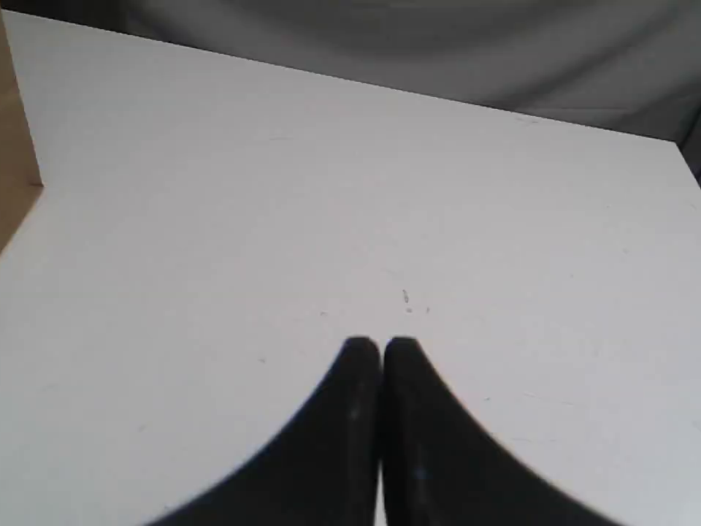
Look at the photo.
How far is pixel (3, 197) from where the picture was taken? 0.381 meters from the camera.
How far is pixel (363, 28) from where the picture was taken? 1.087 meters from the camera.
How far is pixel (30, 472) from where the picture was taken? 0.283 meters from the camera.
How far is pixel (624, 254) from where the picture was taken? 0.454 meters from the camera.
